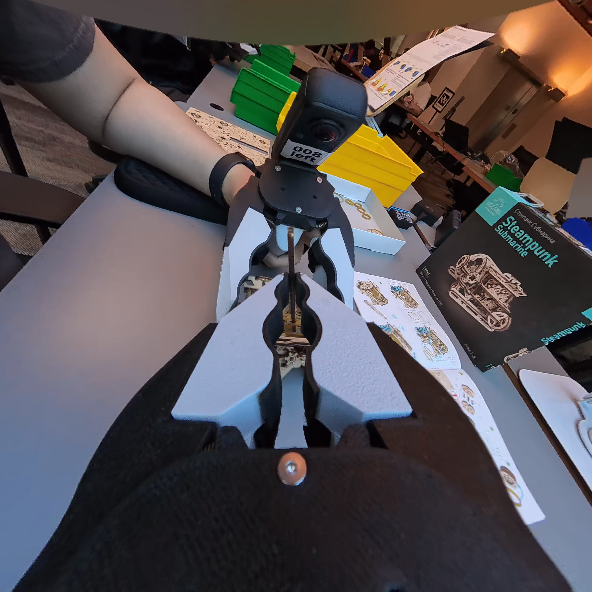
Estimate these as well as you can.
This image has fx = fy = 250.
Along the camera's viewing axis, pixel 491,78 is 4.949m out.
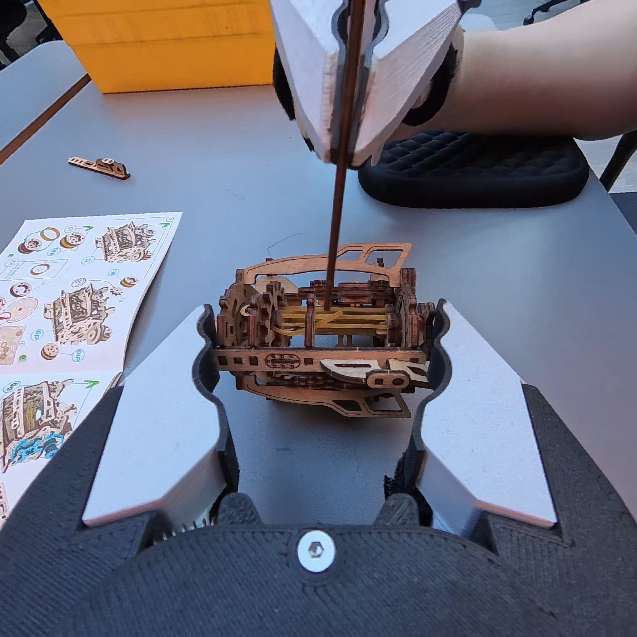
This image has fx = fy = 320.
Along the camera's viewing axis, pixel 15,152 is 0.370m out.
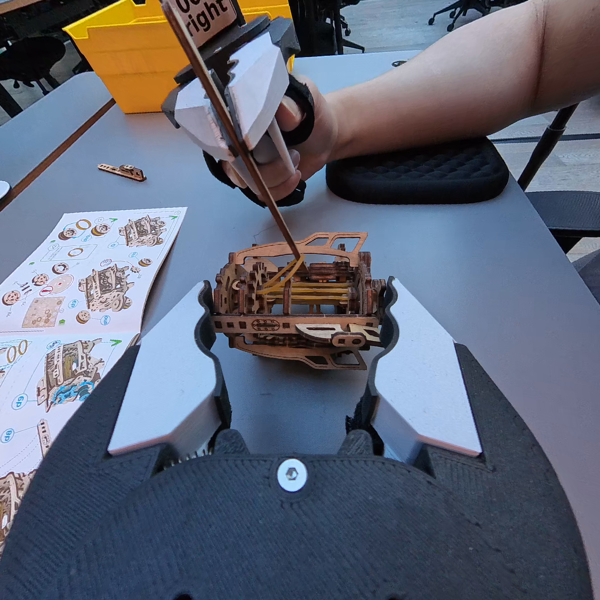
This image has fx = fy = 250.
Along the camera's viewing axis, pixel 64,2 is 1.719m out.
